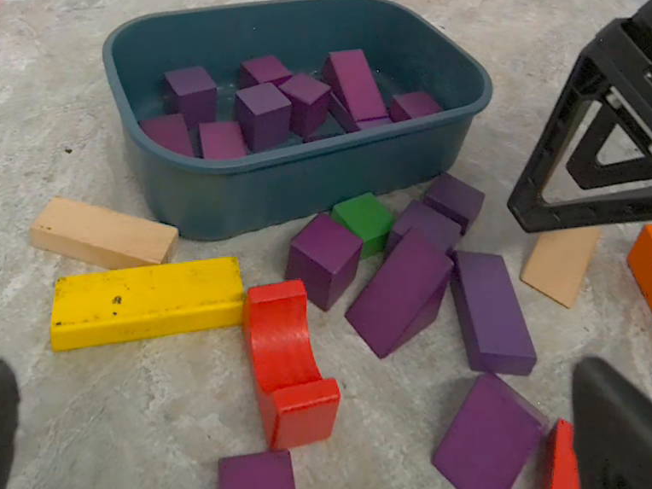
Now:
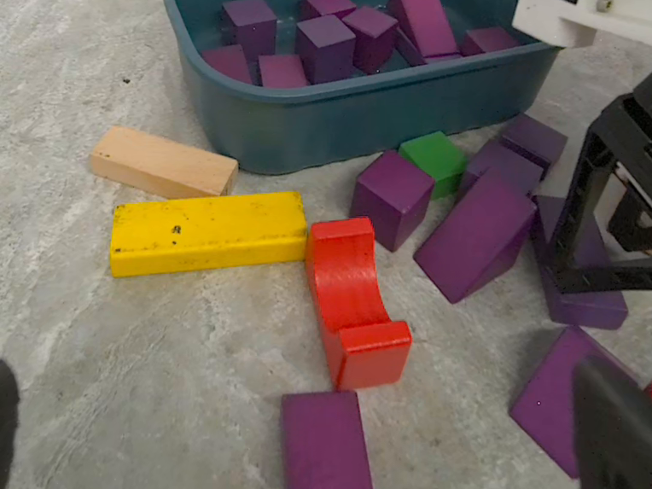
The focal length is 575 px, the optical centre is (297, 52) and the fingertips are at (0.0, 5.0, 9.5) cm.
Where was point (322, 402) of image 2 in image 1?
[257, 462]
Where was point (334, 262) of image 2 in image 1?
[269, 324]
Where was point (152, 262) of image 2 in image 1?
[92, 334]
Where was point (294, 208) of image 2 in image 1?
[232, 273]
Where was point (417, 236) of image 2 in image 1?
[348, 295]
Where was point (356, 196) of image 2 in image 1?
[290, 259]
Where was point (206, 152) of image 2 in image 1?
[147, 221]
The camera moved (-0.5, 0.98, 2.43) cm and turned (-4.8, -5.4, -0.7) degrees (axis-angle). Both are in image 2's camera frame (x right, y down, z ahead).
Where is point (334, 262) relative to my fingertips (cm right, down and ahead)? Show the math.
Same point in image 1: (269, 324)
Lens distortion: small
Corrected for the turn = (269, 324) rotated by (4.8, 5.4, 0.7) degrees = (320, 267)
Disparity in x = 320 - 334 = -14 px
Pixels from centre = 320 - 297 = 23 px
Depth = (focal length · move right - pixels from centre · move ahead) / disparity = (575 · (-0.5) - 23 · 2.43) / (-14) = (-287.5 - 55.89) / (-14) = -343.39 / (-14) = 24.5 cm
Right of the camera ≈ 1.6 cm
Down from the camera ≈ 8.4 cm
Offset = (right, down, depth) - fingertips = (1.6, 8.4, 24.5) - (0.0, 5.0, 9.5) = (1.6, 3.4, 15.0) cm
Between the fingers? no
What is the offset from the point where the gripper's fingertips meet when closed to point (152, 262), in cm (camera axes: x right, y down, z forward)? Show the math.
Same point in image 1: (92, 334)
Lens distortion: small
Corrected for the turn = (92, 334) rotated by (4.8, 5.4, 0.7) degrees = (154, 268)
Disparity in y = 268 - 262 = 6 px, too small to triangulate
Estimated depth ≈ 25.6 cm
Right of the camera ≈ -6.4 cm
Down from the camera ≈ 8.8 cm
Offset = (right, down, depth) - fingertips = (-6.4, 8.8, 25.6) - (0.0, 5.0, 9.5) = (-6.4, 3.8, 16.1) cm
Between the fingers? no
